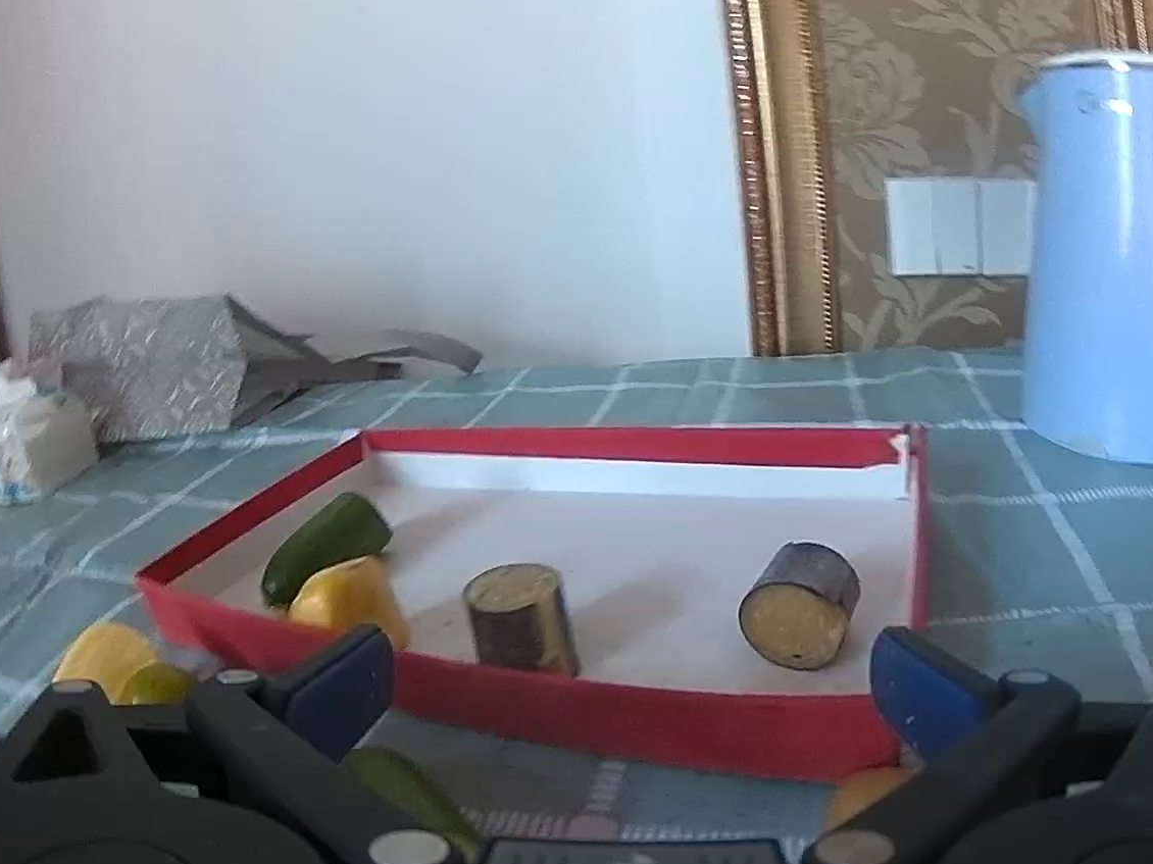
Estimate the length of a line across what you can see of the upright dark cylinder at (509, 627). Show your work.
Actual span ≈ 3.2 cm
Edge pixels: (473, 635), (567, 615)
Span in pixels = √((567 − 473)² + (635 − 615)²) = 96 px
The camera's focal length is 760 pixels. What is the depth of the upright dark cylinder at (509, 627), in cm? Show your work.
Distance = focal length × actual span / span in pixels = 760 × 3.2 / 96 = 25.3 cm
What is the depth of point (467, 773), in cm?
22.0
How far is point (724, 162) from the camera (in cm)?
72.9
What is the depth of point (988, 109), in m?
0.591
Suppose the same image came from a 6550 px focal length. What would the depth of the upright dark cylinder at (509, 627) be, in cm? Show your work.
Distance = focal length × actual span / span in pixels = 6550 × 3.2 / 96 = 218.3 cm
